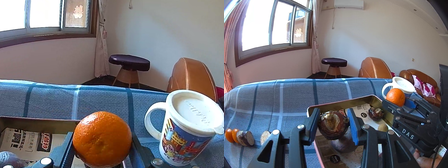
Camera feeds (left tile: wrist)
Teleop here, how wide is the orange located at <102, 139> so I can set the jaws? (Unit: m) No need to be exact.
0.04 meters.
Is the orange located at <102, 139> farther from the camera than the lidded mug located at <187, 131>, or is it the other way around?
The lidded mug.
